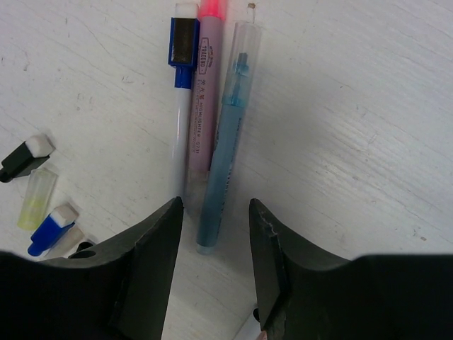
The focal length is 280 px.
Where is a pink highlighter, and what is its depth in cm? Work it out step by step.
Location: (205, 103)
Endpoints: (193, 89), (218, 91)
Span in the image = sqrt((218 - 193)**2 + (91 - 89)**2) = 25 px
Real span ~ 1.2 cm
Distance from the camera = focal length * real span / span in the image = 280 * 1.2 / 25 = 13.4 cm
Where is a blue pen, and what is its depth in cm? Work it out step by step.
Location: (248, 33)
Endpoints: (207, 254), (249, 23)
Span in the image = sqrt((249 - 207)**2 + (254 - 23)**2) = 235 px
Real span ~ 12.3 cm
Distance from the camera = focal length * real span / span in the image = 280 * 12.3 / 235 = 14.7 cm
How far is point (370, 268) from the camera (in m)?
0.034
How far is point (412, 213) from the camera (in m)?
0.134
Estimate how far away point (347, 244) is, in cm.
14.3
